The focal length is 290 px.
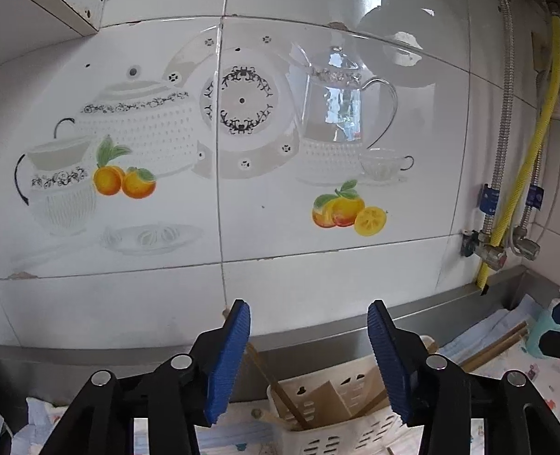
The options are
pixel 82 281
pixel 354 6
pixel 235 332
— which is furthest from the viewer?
pixel 82 281

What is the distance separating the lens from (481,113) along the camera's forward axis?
0.321m

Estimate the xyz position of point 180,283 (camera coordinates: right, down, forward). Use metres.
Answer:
(-0.108, 0.060, 0.293)

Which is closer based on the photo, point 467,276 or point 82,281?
point 82,281

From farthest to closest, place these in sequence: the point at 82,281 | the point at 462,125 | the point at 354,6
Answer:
1. the point at 462,125
2. the point at 82,281
3. the point at 354,6

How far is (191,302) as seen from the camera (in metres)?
0.304

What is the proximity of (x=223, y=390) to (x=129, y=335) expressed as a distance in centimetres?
28.5

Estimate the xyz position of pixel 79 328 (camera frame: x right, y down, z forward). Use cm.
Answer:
(-25.3, 12.1, 27.4)

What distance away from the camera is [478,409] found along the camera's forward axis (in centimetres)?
5.6

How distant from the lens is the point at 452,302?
399mm

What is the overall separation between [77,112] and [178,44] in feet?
0.375

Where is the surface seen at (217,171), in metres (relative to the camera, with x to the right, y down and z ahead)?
(-0.060, -0.053, 0.264)

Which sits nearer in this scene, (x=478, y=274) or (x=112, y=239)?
(x=112, y=239)

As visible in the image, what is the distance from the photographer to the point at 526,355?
362 millimetres

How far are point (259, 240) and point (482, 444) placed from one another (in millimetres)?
417

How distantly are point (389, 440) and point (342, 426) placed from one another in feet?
0.459

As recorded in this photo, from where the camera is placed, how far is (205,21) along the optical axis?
0.208 m

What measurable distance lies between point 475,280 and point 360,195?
0.336 m

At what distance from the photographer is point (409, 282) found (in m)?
0.388

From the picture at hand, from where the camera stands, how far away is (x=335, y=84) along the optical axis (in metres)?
0.262

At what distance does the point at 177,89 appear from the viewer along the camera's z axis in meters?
0.226

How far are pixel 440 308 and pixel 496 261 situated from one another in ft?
0.393

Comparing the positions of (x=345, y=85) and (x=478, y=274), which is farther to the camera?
(x=478, y=274)
